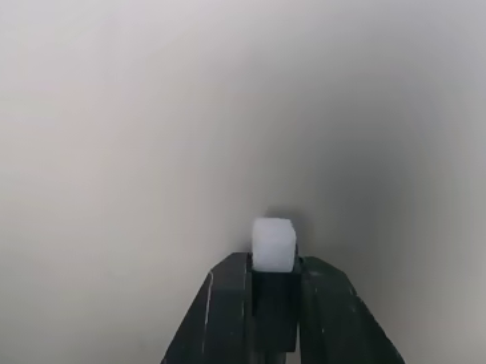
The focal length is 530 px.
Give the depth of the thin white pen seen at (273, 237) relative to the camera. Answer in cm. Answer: That's 12.2 centimetres.
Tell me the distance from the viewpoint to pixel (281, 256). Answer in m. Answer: Depth: 0.118 metres.
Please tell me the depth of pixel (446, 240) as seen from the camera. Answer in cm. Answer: Maybe 14.1 centimetres.
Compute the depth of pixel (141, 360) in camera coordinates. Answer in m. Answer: About 0.151 metres.
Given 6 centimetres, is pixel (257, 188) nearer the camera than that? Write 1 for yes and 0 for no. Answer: 0
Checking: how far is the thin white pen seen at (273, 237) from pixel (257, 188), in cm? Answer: Best guess: 1.7 centimetres.
